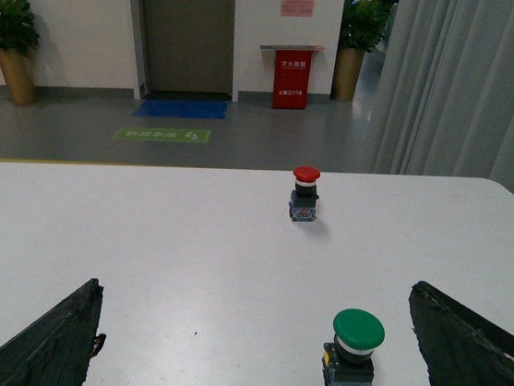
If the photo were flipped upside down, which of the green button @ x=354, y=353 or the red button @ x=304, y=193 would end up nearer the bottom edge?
the red button

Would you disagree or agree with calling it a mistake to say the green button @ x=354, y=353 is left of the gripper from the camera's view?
agree

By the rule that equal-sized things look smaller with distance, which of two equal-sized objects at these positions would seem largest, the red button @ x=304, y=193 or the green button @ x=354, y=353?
the green button

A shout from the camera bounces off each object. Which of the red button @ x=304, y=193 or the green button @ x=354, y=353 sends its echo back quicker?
the green button

